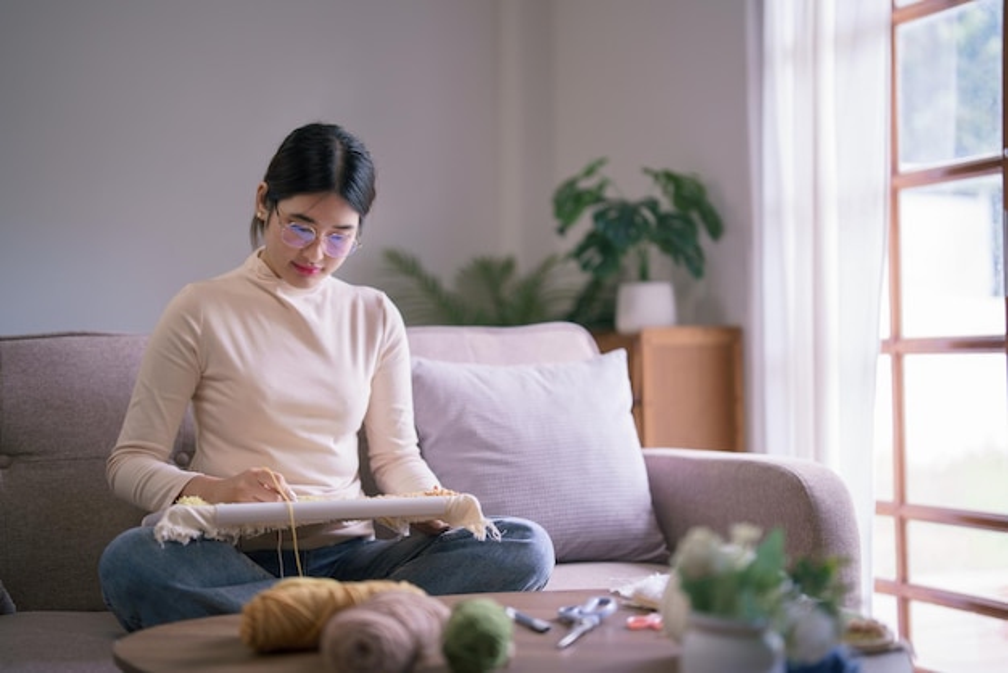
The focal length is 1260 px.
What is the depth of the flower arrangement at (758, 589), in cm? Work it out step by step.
Opposite edges: (662, 595), (845, 595)
Physical size parallel to the image plane ≈ 14.6 cm
Apparent size = 845 − 662 = 183 px
Distance from the camera = focal length × physical size / apparent size = 1260 × 14.6 / 183 = 100.5 cm
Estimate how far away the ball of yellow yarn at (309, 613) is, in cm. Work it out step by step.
Opposite edges: (243, 607), (425, 594)
Physical size parallel to the image plane ≈ 17.8 cm
Apparent size = √((425 − 243)² + (607 − 594)²) = 182 px
Distance from the camera = focal length × physical size / apparent size = 1260 × 17.8 / 182 = 123.2 cm
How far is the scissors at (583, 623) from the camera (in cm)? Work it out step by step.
Opposite edges: (557, 644), (617, 602)
Physical size parallel to the image plane ≈ 8.2 cm
Apparent size = √((617 − 557)² + (644 − 602)²) = 73 px
Distance from the camera = focal length × physical size / apparent size = 1260 × 8.2 / 73 = 141.5 cm
